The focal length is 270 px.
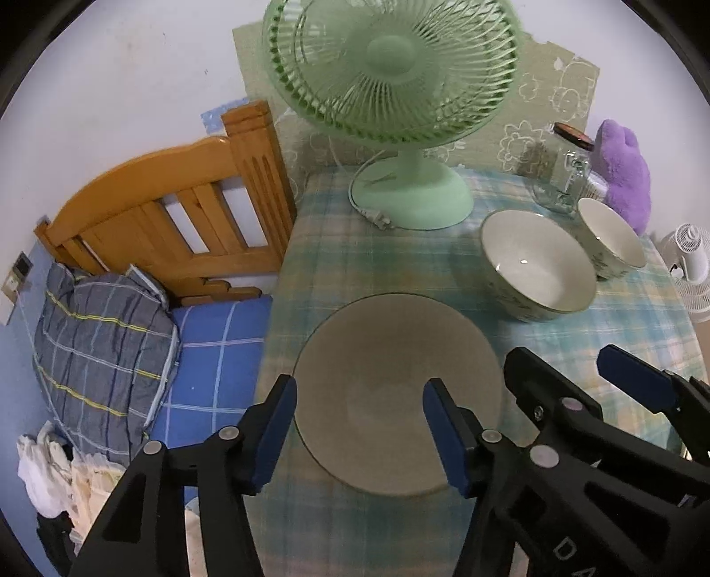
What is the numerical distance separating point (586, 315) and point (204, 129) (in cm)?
62.4

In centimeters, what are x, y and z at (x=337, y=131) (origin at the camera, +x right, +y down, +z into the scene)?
(-1.9, -16.5, 21.3)

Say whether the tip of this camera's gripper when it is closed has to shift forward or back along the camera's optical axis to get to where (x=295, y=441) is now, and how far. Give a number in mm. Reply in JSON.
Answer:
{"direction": "forward", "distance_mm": 64}

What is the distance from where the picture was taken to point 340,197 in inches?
14.22

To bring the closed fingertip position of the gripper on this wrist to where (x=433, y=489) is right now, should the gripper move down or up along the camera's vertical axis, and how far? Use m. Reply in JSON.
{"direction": "down", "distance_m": 0.058}

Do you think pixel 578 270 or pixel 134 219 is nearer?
pixel 578 270

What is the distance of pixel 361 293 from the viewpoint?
0.879 ft

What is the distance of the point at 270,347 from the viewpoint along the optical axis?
0.794 ft

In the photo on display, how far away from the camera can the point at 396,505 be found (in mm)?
164

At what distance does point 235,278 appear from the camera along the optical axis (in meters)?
0.663

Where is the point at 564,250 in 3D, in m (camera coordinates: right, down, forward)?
(0.211, -0.061, 0.216)

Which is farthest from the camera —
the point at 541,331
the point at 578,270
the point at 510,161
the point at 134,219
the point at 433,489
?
the point at 134,219

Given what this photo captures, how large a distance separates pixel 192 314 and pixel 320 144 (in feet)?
1.733

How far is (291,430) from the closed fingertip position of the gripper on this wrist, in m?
0.108

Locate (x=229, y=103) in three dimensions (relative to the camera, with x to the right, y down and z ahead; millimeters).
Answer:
(-205, -328, 305)

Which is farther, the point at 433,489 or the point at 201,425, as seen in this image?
the point at 201,425

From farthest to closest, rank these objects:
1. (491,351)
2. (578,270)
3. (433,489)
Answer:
(578,270) > (491,351) > (433,489)

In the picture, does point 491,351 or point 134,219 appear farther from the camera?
point 134,219

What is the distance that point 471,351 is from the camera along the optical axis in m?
0.159

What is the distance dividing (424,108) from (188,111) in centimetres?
40.4

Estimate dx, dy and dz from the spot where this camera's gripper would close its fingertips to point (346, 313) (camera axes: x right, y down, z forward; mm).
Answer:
(-7, -32, 44)

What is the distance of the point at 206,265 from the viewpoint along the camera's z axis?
0.605m

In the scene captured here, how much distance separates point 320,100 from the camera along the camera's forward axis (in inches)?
6.86

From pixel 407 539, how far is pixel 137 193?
69.7 centimetres

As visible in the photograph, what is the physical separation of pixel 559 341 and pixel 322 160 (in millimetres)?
439

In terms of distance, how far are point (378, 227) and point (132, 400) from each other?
0.653 meters

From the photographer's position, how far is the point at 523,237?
0.780 feet
